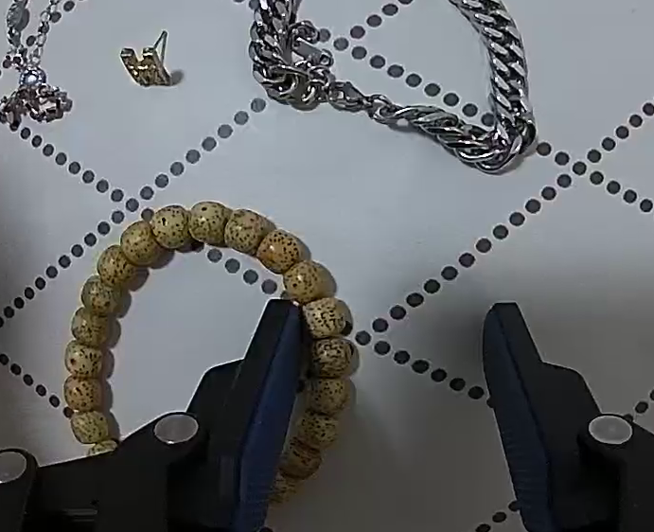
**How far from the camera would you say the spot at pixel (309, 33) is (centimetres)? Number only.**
12.9

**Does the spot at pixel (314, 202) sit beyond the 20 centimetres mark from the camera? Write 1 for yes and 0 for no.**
0

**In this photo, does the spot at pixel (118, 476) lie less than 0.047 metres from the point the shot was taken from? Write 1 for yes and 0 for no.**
0

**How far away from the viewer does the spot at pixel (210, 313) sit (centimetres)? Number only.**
13.5

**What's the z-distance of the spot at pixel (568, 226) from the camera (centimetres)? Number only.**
12.5

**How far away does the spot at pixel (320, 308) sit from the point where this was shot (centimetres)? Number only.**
13.0

